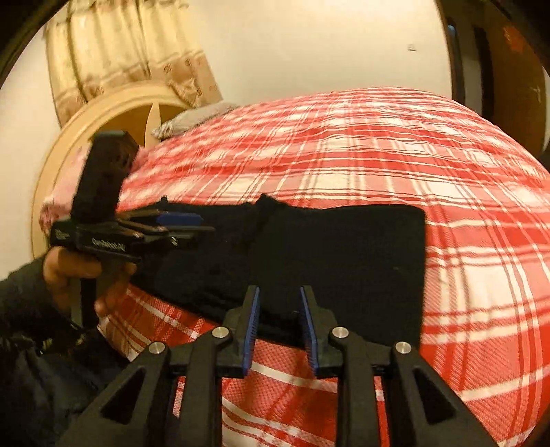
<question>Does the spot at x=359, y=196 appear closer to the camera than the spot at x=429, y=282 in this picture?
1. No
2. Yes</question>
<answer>1</answer>
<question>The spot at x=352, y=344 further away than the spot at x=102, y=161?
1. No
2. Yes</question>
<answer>1</answer>
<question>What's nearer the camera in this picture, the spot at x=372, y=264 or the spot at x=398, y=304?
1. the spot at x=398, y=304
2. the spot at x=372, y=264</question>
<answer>1</answer>
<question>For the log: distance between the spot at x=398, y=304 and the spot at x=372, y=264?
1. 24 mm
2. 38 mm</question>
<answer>2</answer>
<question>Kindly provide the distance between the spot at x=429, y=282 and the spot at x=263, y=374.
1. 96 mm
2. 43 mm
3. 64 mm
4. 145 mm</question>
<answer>4</answer>
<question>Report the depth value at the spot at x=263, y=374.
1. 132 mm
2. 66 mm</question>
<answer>1</answer>
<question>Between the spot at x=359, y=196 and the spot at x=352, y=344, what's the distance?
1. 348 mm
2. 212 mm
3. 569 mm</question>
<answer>2</answer>
